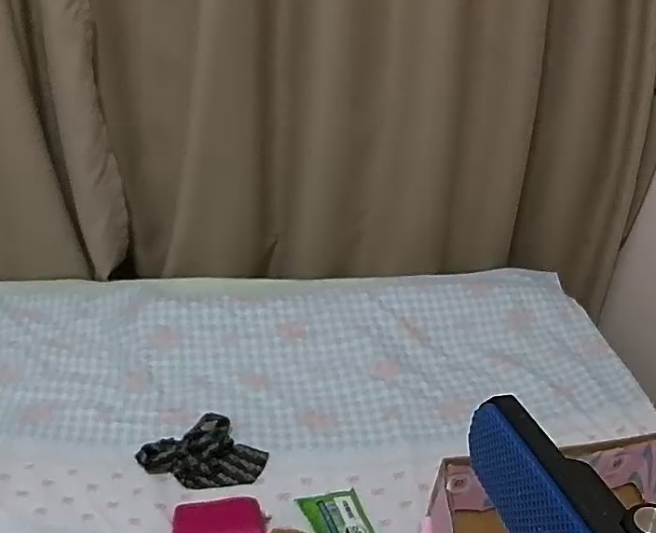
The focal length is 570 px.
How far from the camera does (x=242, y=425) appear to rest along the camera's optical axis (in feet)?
2.49

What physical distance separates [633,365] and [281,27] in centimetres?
94.7

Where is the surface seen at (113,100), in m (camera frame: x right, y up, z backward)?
(-0.360, 0.285, -0.903)

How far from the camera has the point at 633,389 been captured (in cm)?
83.4

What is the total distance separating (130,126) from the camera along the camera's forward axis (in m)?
0.94

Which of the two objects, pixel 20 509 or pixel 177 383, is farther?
pixel 177 383

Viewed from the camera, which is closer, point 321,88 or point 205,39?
point 205,39

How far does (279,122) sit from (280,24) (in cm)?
17.7

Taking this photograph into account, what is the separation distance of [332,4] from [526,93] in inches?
15.58

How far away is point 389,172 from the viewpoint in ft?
3.42

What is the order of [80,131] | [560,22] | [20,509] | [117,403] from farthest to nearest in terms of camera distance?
[560,22]
[80,131]
[117,403]
[20,509]

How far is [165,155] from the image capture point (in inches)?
38.53

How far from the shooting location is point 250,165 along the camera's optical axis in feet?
3.27

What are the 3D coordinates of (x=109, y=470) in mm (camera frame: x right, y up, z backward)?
(-271, -266, -668)

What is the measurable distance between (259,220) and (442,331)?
40.7cm

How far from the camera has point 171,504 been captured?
2.096 feet

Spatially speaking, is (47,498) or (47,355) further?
(47,355)

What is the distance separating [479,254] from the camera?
1.17 meters

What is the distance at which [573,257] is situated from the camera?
1.20 m

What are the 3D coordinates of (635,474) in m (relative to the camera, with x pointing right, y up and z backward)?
(0.415, -0.272, -0.647)

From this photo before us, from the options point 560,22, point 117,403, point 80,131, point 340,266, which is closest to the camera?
point 117,403

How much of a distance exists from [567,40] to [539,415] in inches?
26.50

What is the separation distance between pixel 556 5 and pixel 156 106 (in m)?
0.76
